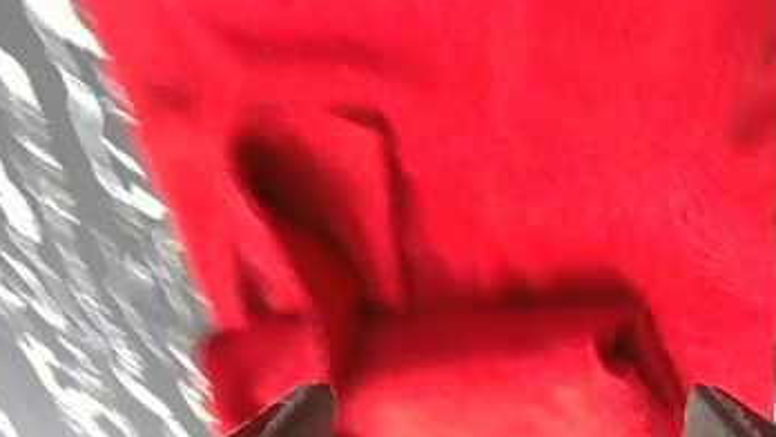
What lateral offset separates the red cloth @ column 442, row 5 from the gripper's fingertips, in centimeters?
Left 1.7 centimeters.
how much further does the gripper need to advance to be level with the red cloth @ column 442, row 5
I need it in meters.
Roughly 0.121 meters.
